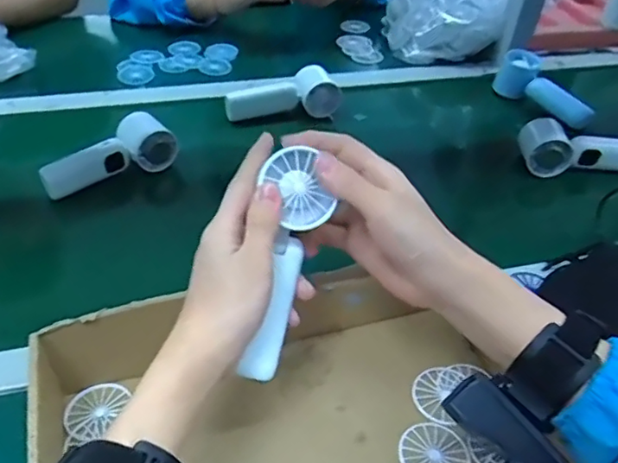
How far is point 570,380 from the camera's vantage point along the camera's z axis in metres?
0.323

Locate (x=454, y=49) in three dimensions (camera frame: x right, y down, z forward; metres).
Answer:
(0.233, -0.293, 0.929)

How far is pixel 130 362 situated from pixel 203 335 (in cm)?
15.0

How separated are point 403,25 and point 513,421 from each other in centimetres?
77.3

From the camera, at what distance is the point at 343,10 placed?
1032mm

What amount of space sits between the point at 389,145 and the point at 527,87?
0.296 metres

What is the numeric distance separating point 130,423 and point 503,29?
2.732 ft

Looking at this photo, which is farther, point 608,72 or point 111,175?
point 608,72

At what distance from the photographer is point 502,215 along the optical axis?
1.049 meters

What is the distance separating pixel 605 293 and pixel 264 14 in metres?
0.860

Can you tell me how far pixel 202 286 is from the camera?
0.335 meters

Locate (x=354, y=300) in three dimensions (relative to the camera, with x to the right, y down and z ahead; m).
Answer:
(0.039, 0.060, 0.483)

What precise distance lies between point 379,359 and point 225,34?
0.868 metres

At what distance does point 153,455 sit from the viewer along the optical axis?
0.272 meters

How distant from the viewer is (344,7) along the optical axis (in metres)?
1.024

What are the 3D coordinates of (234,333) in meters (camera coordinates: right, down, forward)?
(-0.044, 0.060, 0.327)

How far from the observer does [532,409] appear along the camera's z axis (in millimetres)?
334

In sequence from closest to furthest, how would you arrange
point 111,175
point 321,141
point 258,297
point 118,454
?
point 118,454 < point 258,297 < point 321,141 < point 111,175

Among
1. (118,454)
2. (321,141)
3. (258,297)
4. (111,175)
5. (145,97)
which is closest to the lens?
(118,454)

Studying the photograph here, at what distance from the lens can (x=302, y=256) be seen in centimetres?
38.4

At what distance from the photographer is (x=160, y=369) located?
30.3cm

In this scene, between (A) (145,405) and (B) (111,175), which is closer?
(A) (145,405)
